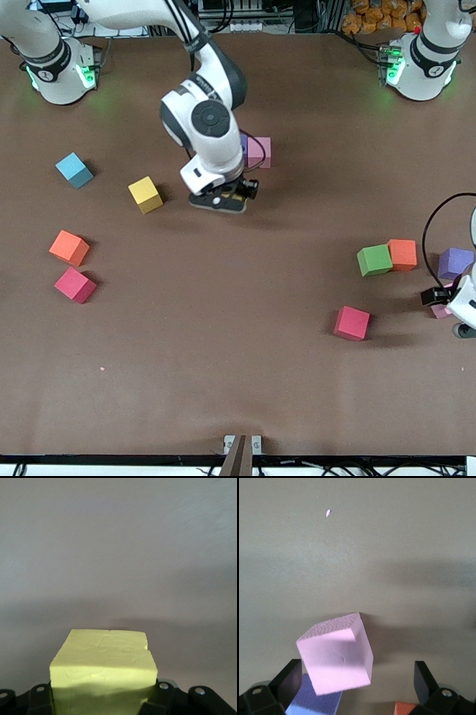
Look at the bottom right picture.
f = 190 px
the tilted pink cube at pixel (337, 653) offset from the gripper tips along pointing direction - 2.3 centimetres
wrist frame vert delta from the gripper axis to the tilted pink cube at pixel (337, 653) - Up by 0.7 centimetres
lateral correction for the tilted pink cube at pixel (337, 653) - Left
